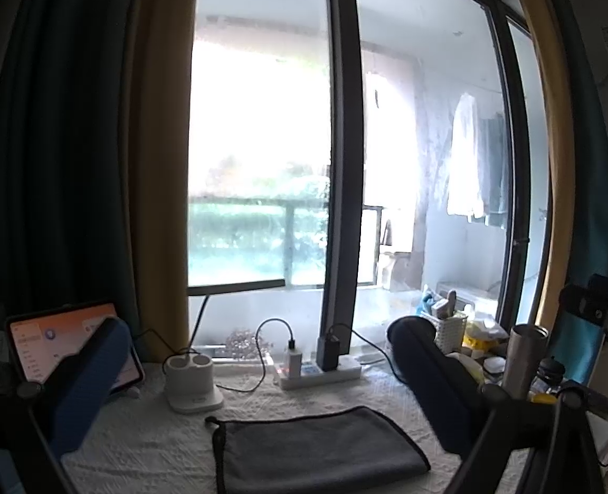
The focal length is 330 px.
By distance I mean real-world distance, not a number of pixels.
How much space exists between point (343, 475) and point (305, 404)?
0.222 m

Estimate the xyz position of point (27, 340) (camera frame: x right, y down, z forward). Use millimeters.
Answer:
(-431, 159, 358)

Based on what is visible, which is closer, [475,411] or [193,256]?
[475,411]

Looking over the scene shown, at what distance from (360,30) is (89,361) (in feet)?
3.369

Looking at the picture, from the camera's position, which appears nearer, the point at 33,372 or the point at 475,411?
the point at 475,411

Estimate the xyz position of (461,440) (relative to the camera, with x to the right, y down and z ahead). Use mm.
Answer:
(47, 54, 72)

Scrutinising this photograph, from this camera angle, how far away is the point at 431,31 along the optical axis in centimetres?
91.6

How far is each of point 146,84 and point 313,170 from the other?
1.519 feet

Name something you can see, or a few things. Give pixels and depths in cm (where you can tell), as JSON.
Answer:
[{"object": "steel tumbler", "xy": [524, 358]}, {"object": "white power strip", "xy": [320, 368], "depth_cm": 67.5}, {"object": "white charging dock", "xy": [192, 385], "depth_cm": 53.7}, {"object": "grey towel", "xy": [316, 456], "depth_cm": 41.5}, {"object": "lit tablet", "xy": [69, 345]}]

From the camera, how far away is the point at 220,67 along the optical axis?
0.681m

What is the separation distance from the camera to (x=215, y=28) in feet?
2.158

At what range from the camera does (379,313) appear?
0.974m

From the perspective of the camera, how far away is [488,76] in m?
1.061

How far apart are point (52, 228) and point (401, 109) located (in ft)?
3.169

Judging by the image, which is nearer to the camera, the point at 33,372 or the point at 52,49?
the point at 33,372

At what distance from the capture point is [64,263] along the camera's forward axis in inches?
20.01

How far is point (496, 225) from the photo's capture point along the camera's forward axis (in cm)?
116.9

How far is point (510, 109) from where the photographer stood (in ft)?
3.534
